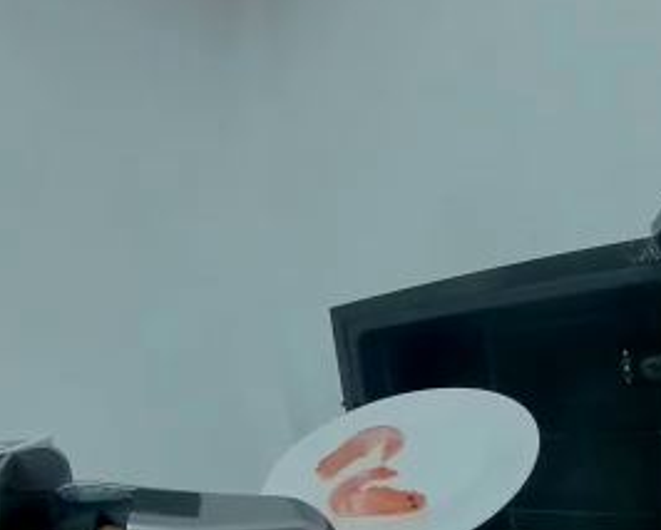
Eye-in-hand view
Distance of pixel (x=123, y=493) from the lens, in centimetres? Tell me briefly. Pixel (x=123, y=493) sits 12.4 centimetres from the camera.
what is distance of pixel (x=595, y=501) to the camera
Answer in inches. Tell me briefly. Pixel (x=595, y=501) is at a depth of 16.8 inches.
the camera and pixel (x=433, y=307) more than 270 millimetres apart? yes
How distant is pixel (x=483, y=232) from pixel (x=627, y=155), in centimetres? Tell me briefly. The Euclidean distance from pixel (x=627, y=155) to pixel (x=483, y=232) measures 29.2 centimetres.
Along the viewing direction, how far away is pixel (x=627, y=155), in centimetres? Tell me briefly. From the viewpoint of this photo, pixel (x=627, y=155) is 49.2 centimetres away.
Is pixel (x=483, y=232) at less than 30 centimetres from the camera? no
